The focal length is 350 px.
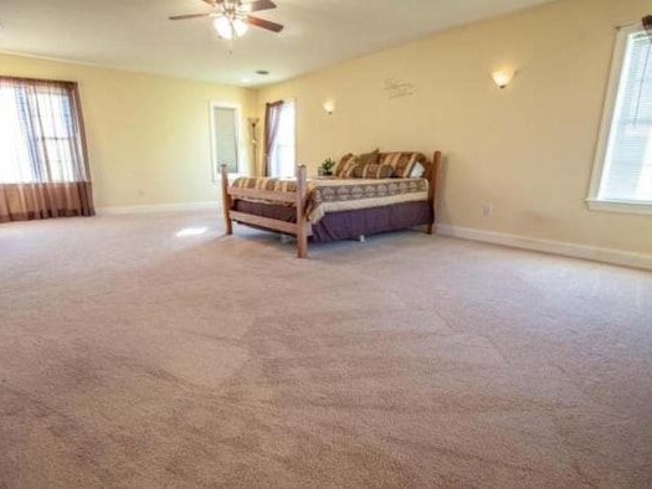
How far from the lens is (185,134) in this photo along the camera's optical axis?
21.5ft

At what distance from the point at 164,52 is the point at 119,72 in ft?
4.81

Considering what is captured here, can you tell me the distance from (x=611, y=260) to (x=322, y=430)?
3.50 metres

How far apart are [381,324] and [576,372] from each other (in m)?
0.94

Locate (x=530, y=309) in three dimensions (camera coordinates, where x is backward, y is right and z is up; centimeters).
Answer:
(-235, 134, -43)

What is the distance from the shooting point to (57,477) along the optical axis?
1.05m

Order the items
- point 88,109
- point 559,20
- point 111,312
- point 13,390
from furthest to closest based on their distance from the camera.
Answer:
point 88,109, point 559,20, point 111,312, point 13,390

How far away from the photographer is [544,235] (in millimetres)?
3815

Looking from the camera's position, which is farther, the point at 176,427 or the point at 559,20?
the point at 559,20

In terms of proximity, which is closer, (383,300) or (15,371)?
(15,371)

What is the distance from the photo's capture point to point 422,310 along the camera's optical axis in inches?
90.5

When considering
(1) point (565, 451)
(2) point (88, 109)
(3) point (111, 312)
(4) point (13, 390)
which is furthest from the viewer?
(2) point (88, 109)

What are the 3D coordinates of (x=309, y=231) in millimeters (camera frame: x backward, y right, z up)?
(-3602, -172, 135)

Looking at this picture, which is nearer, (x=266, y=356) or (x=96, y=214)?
(x=266, y=356)

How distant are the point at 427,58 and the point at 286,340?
162 inches

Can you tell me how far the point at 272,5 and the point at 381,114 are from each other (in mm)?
2480

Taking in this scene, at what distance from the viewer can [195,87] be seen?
21.4ft

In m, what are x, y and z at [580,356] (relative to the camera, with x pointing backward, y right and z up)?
(-1.79, 1.26, -0.56)

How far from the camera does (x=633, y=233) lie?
10.8ft

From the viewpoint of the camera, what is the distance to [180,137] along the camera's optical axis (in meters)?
6.50

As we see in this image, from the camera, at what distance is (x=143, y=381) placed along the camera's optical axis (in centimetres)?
152

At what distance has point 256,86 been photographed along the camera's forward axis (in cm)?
718

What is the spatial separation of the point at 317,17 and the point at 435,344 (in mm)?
3508
